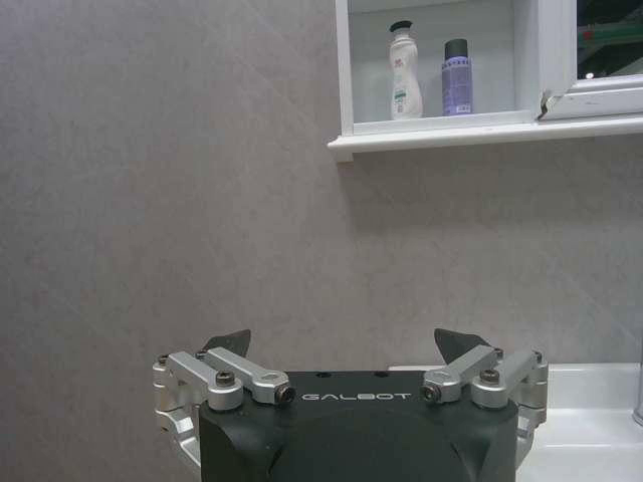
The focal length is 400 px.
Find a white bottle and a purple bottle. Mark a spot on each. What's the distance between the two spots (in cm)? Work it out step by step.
White bottle: pixel (407, 97), depth ≈ 57.9 cm
Purple bottle: pixel (456, 67), depth ≈ 58.8 cm
Difference in the image plane ≈ 9.1 cm
Depth difference = 58.8 - 57.9 = 0.9 cm
Total distance = sqrt(difference in the image plane^2 + depth difference^2) = sqrt(9.1^2 + 0.9^2) = 9.1 cm
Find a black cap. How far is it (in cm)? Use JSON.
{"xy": [456, 47], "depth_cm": 58.9}
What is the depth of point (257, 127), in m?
0.697
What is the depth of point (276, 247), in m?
0.711
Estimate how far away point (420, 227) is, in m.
0.676
